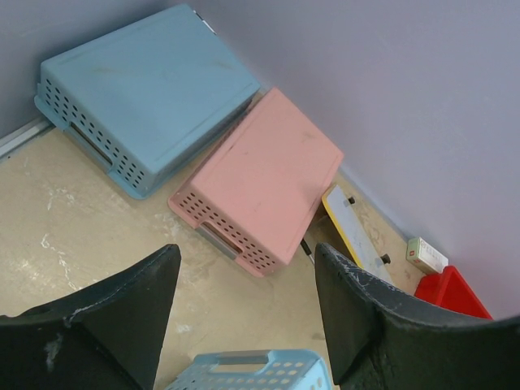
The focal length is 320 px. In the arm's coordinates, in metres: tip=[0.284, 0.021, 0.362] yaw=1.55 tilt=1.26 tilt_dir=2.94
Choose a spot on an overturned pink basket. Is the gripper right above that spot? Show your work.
Overturned pink basket: at (260, 182)
Spot straight below the gripper: (126, 299)
Error right in the image ~ 0.157 m
Error up in the image ~ 0.174 m
Image right, in the arm's axes = (cos(yaw), sin(yaw)) = (cos(1.55), sin(1.55)) = (0.021, 1.000)
Image up, in the arm's axes = (-sin(yaw), cos(yaw)) = (-1.000, 0.021)
Move = error right * image right + error up * image up = 0.157 * (0.021, 1.000) + 0.174 * (-1.000, 0.021) = (-0.171, 0.161) m
Goal = tip + move = (0.284, 0.021) + (-0.171, 0.161) = (0.113, 0.182) m
Length of the move = sqrt((-0.171)**2 + 0.161**2) = 0.235 m
Lined up (within 0.02 m)? 0.235 >= 0.02, so no
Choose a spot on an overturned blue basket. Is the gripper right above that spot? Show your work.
Overturned blue basket: at (146, 90)
Spot straight below the gripper: (126, 299)
Error right in the image ~ -0.029 m (measured parallel to the ground, though from here the point appears right of the landing spot)
Error up in the image ~ 0.272 m
Image right, in the arm's axes = (cos(yaw), sin(yaw)) = (cos(1.55), sin(1.55)) = (0.021, 1.000)
Image up, in the arm's axes = (-sin(yaw), cos(yaw)) = (-1.000, 0.021)
Move = error right * image right + error up * image up = -0.029 * (0.021, 1.000) + 0.272 * (-1.000, 0.021) = (-0.273, -0.023) m
Goal = tip + move = (0.284, 0.021) + (-0.273, -0.023) = (0.011, -0.002) m
Length of the move = sqrt((-0.273)**2 + (-0.023)**2) = 0.274 m
Lined up (within 0.02 m)? 0.274 >= 0.02, so no
